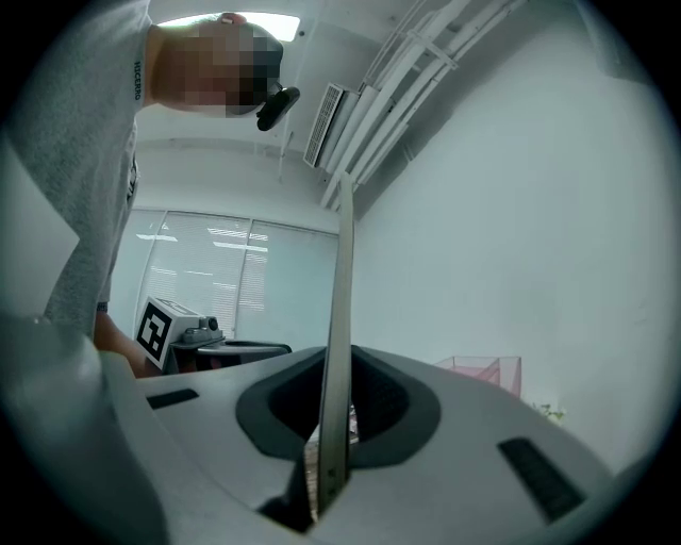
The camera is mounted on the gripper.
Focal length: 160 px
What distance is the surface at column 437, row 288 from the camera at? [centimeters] 94 cm
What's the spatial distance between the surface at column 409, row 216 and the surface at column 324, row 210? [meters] 1.06 m
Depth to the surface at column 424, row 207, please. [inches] 43 in
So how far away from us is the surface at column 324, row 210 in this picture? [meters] 1.90 m
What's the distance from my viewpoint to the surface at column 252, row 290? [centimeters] 140 cm
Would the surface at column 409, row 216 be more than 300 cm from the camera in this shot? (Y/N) N
